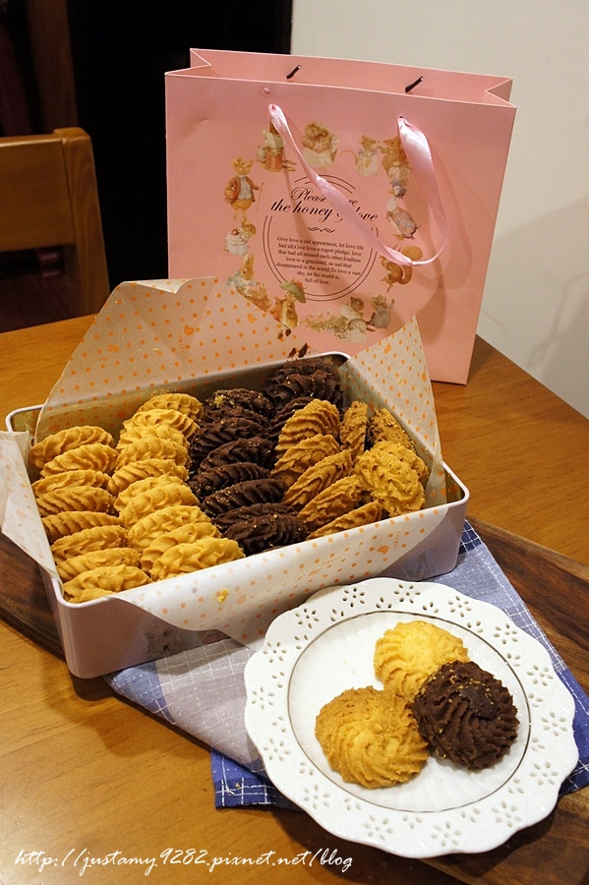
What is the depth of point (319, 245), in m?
0.76
